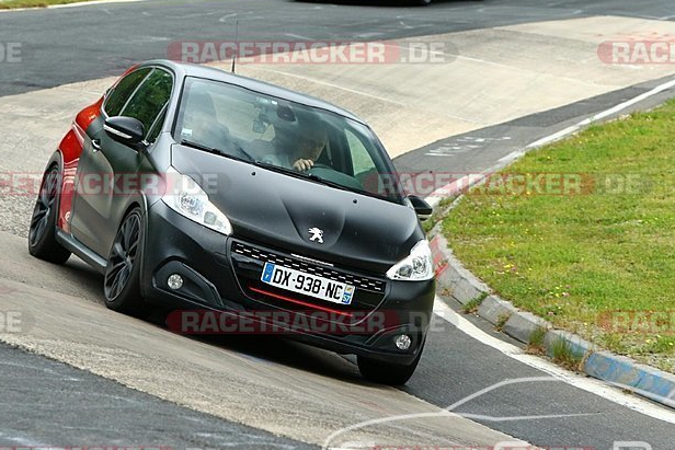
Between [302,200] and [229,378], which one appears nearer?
[229,378]

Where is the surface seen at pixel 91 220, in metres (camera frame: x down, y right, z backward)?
(-0.03, -1.60, -18.31)

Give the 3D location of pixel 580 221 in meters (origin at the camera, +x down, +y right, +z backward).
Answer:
(-0.03, 2.24, -25.92)

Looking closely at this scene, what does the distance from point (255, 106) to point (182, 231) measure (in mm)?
2693

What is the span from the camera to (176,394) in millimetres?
12262

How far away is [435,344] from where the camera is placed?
19387 millimetres

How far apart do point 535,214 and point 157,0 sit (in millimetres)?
26522

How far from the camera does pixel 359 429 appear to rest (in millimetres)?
12631

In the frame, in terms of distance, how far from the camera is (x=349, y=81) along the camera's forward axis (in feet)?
125

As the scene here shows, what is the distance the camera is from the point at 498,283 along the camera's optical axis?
21.9 meters

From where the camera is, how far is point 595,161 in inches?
1199

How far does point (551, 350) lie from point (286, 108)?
99.5 inches

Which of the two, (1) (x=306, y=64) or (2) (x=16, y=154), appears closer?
(2) (x=16, y=154)

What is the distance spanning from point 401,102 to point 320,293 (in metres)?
20.9

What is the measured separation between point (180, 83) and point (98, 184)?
2.79 ft

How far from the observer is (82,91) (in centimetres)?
3346

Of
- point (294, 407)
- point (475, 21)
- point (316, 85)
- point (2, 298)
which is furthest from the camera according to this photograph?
point (475, 21)

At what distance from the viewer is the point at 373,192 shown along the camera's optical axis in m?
17.7

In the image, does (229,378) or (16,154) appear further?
(16,154)

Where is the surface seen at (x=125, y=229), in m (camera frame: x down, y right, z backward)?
(0.03, -1.27, -16.86)

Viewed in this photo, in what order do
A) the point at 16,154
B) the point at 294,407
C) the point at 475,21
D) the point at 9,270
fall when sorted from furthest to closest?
the point at 475,21 → the point at 16,154 → the point at 9,270 → the point at 294,407

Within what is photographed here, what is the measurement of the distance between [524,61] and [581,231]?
18.3 meters

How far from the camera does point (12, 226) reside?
2260 centimetres
